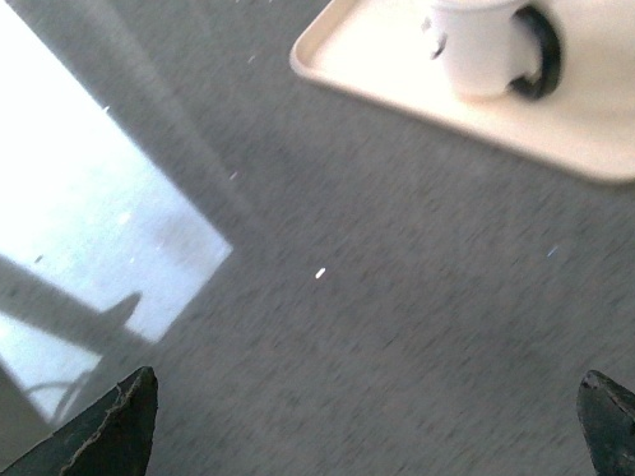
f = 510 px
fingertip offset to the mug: Right 9.8 cm, up 3.5 cm, forward 27.6 cm.
